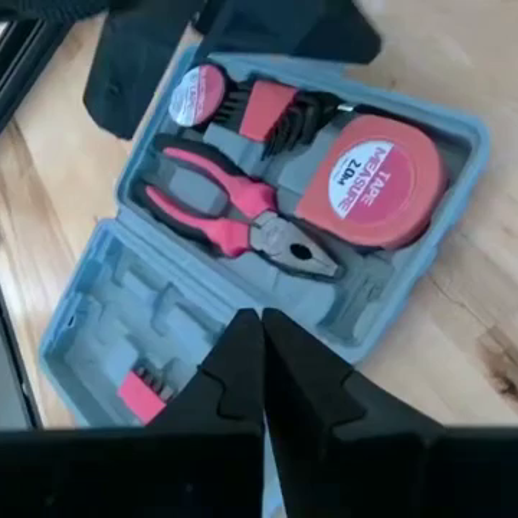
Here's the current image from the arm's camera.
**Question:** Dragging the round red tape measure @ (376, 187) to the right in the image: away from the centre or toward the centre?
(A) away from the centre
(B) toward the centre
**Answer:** (A) away from the centre

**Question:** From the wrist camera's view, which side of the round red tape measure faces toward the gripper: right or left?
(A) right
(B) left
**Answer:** (B) left

